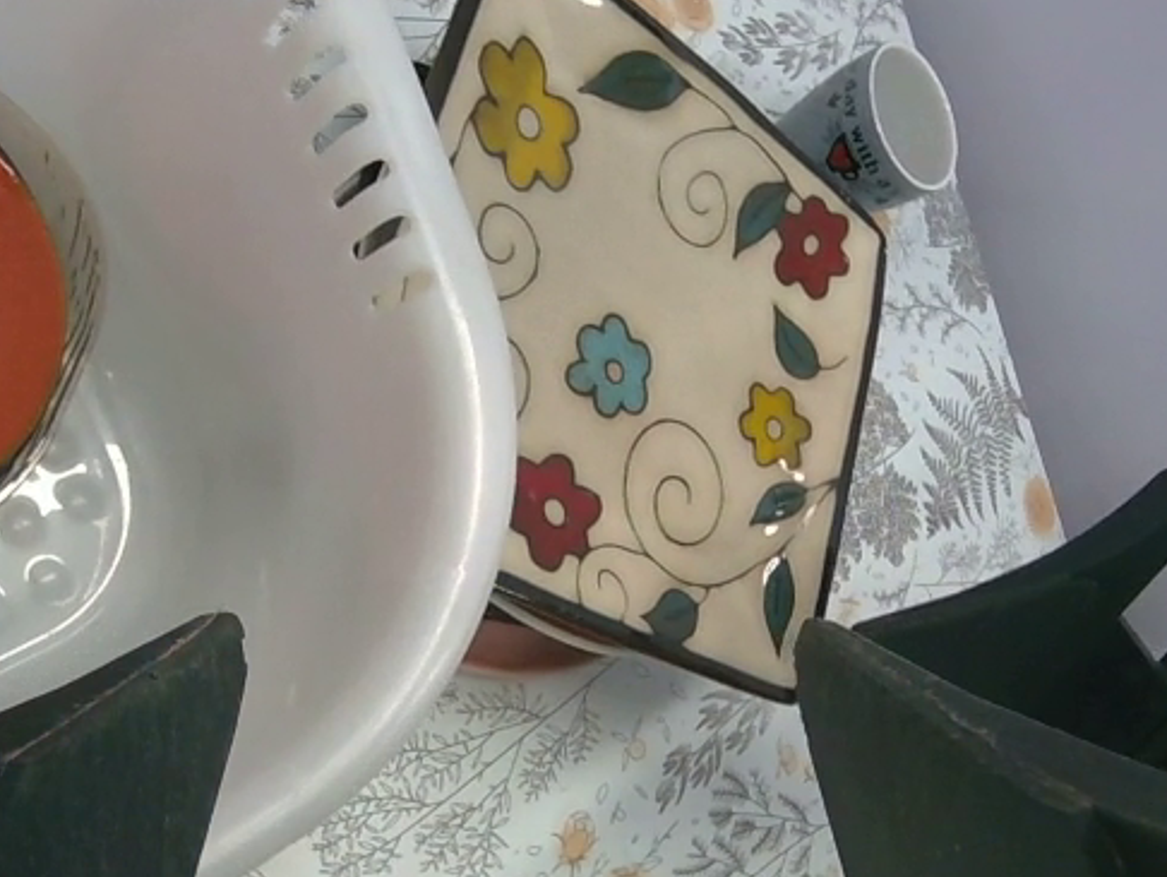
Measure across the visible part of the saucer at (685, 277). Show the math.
Actual size ≈ 23.7 cm
Opposite edges: (634, 6), (726, 682)
Size in pixels = √((726 − 634)² + (682 − 6)²) = 682 px
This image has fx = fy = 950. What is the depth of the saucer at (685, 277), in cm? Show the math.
Distance from the camera = focal length × actual size / size in pixels = 950 × 23.7 / 682 = 33.0 cm
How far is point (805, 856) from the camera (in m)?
0.461
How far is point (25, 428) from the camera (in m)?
0.254
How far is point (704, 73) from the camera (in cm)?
34.3
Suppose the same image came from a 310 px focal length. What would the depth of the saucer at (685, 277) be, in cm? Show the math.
Distance from the camera = focal length × actual size / size in pixels = 310 × 23.7 / 682 = 10.8 cm
